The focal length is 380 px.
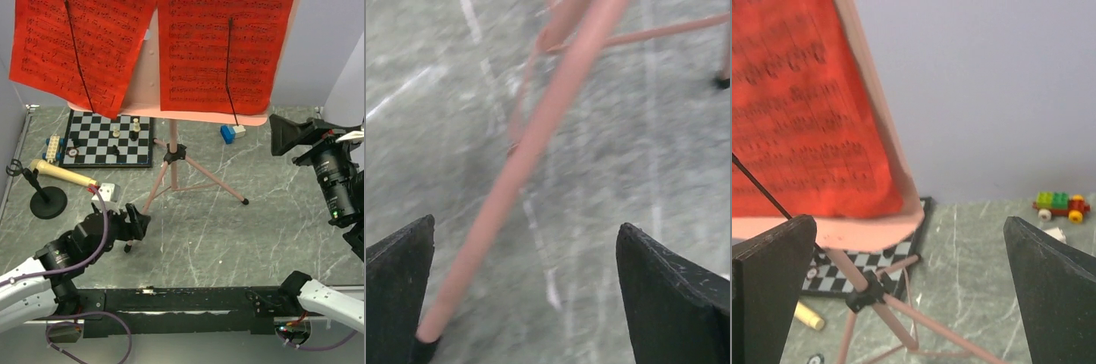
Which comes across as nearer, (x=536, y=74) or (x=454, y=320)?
(x=454, y=320)

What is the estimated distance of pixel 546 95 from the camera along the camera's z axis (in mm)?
167

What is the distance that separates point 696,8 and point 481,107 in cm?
31.2

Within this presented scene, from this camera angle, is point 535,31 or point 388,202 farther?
point 535,31

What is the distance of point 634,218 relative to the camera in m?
0.336

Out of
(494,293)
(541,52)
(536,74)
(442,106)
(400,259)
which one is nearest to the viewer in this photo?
(400,259)

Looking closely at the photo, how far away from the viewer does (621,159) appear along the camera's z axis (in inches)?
13.65

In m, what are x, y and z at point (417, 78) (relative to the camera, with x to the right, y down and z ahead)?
(-0.101, -0.080, 0.291)

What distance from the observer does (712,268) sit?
0.355 m

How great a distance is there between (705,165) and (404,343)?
1.136ft

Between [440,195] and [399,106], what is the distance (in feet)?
0.243

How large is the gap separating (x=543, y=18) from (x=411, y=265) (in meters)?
0.300

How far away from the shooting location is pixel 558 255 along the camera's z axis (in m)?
0.297

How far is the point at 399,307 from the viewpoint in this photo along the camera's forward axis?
111 mm

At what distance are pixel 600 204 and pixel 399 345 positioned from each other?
23.3 centimetres

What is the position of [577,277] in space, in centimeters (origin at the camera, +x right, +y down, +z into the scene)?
(2.3, 7.5, 29.8)

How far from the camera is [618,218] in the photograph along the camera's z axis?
1.078 ft

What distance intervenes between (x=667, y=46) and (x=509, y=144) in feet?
0.744

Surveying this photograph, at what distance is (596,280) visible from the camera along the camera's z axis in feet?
0.997

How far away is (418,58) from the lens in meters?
0.296

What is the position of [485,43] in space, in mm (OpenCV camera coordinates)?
(-54, -119, 325)

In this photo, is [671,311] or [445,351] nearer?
[671,311]

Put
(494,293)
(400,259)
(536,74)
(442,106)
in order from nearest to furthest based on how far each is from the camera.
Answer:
(400,259) < (494,293) < (442,106) < (536,74)
